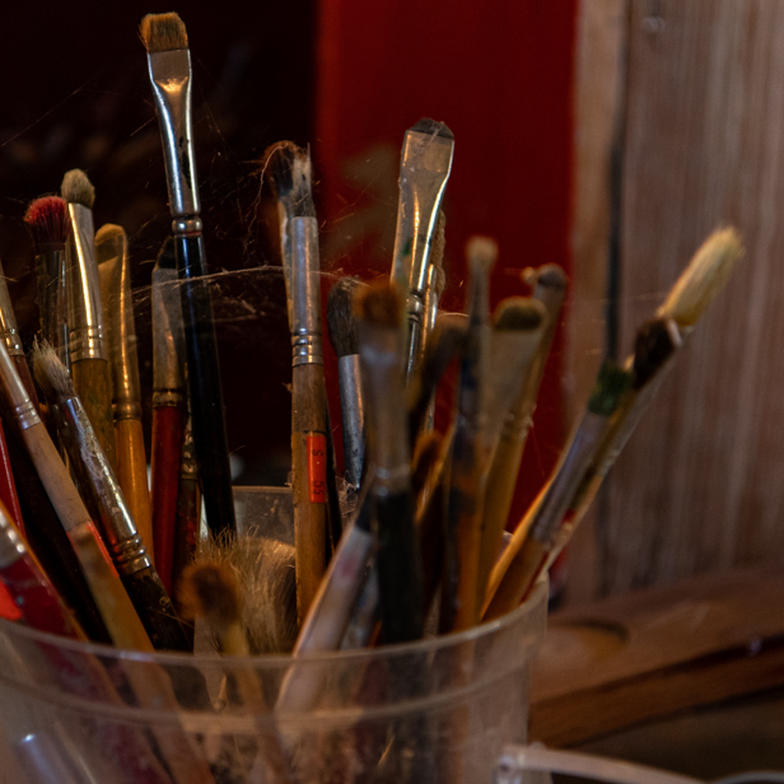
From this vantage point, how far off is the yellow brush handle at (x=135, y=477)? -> 35.0 centimetres
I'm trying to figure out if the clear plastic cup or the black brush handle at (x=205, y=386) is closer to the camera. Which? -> the clear plastic cup
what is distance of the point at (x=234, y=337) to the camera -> 37.8 centimetres
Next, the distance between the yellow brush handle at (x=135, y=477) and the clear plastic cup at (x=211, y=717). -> 7.0 centimetres
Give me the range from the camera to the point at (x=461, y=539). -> 29.8 centimetres
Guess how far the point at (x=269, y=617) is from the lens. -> 32.5 centimetres
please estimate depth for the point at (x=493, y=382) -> 29.3 centimetres
